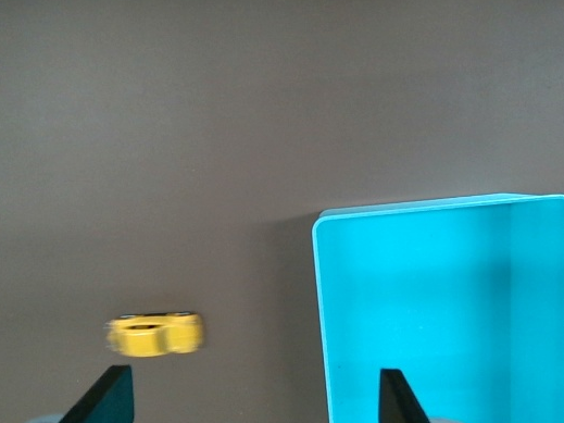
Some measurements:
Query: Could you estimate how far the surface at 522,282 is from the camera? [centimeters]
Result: about 46 cm
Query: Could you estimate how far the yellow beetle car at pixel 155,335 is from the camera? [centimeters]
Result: about 50 cm
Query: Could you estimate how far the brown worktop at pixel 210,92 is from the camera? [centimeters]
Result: about 47 cm
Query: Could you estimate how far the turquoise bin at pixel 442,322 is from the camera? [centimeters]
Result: about 50 cm
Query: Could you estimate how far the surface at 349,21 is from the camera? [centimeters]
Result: about 45 cm
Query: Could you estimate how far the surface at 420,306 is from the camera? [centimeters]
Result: about 50 cm
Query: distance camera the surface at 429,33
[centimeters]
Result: about 45 cm
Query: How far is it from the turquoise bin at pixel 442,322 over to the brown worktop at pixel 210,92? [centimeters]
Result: about 38 cm
